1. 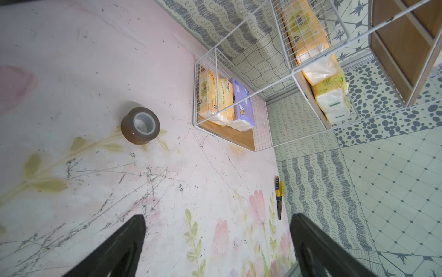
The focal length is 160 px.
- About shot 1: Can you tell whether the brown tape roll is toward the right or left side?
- left
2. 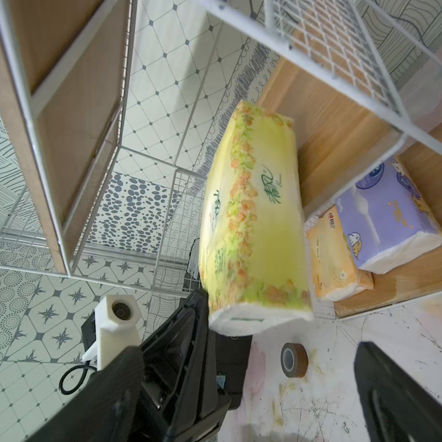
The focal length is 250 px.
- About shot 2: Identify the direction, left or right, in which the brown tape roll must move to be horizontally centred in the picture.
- left
